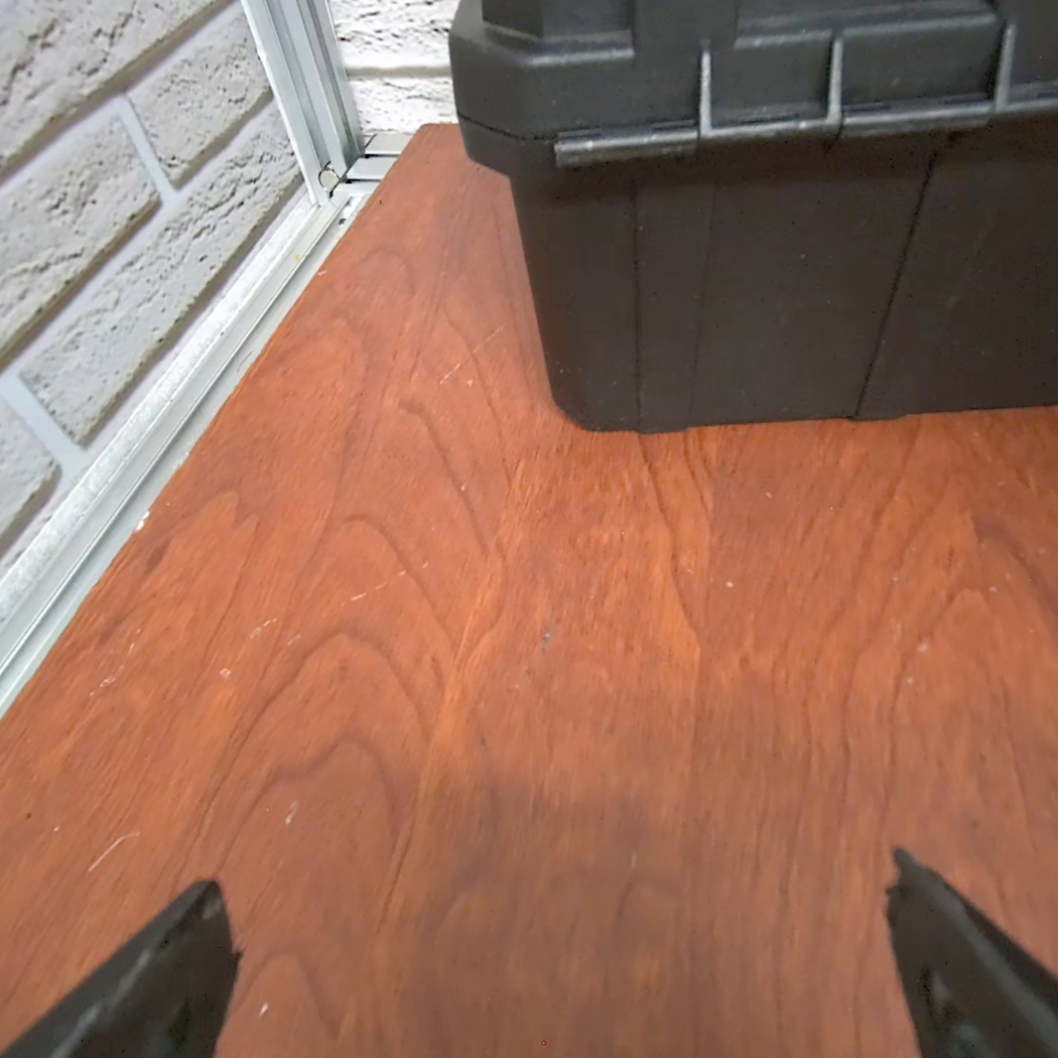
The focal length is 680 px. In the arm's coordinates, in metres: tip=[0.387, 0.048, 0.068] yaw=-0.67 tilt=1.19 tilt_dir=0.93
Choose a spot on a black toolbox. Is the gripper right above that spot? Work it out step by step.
Black toolbox: at (915, 151)
Going straight down, the gripper lands at: (594, 980)
Error right in the image ≈ 0.079 m
Error up in the image ≈ 0.125 m
Image right, in the arm's axes = (cos(yaw), sin(yaw)) = (cos(-0.67), sin(-0.67)) = (0.784, -0.621)
Image up, in the arm's axes = (-sin(yaw), cos(yaw)) = (0.621, 0.784)
Move = error right × image right + error up × image up = 0.079 × (0.784, -0.621) + 0.125 × (0.621, 0.784) = (0.140, 0.049) m
Target = tip + move = (0.387, 0.048) + (0.140, 0.049) = (0.527, 0.097) m
Length of the move = √(0.140² + 0.049²) = 0.148 m
Lined up (within 0.02 m)? 0.148 ≥ 0.02, so no
